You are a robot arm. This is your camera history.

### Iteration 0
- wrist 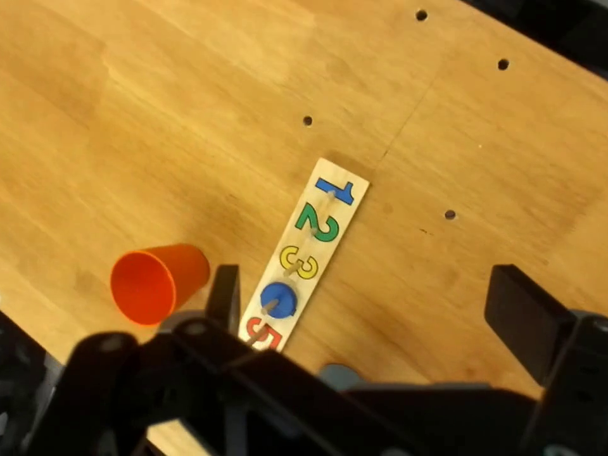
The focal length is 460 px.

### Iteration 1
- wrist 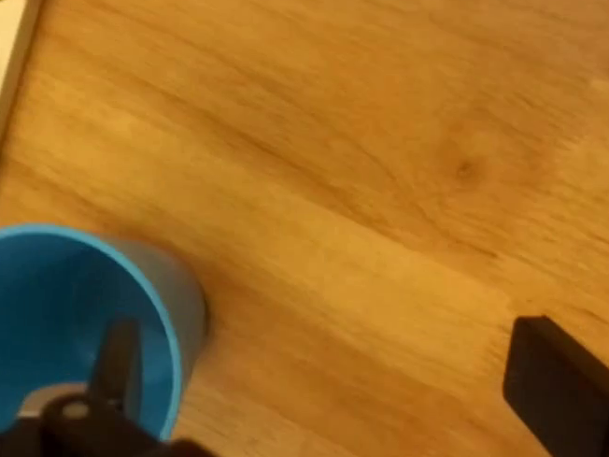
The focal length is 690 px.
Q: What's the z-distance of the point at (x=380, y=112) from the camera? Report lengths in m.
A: It's about 0.246 metres away.
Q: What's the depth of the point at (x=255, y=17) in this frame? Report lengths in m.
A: The camera is 0.247 metres from the point at (x=255, y=17).
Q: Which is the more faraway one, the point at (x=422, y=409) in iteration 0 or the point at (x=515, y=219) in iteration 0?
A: Farther: the point at (x=515, y=219) in iteration 0
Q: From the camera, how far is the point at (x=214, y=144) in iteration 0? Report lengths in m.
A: It's roughly 0.483 metres from the lens.
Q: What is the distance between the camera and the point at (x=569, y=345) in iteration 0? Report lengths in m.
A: Looks like 0.105 metres.
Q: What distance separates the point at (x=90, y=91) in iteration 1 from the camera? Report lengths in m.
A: The depth is 0.252 metres.
